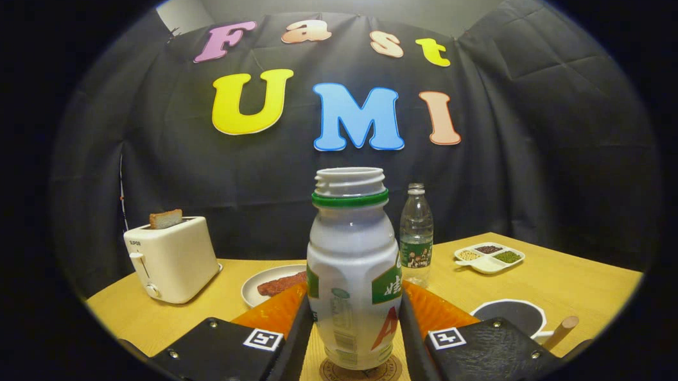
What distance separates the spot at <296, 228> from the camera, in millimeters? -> 654 millimeters
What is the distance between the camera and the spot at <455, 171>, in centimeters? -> 76.8 centimeters
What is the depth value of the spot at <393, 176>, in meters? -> 0.720 meters
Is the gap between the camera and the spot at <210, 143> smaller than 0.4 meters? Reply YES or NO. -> NO
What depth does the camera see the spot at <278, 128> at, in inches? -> 25.5 inches
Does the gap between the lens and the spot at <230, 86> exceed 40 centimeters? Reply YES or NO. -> YES
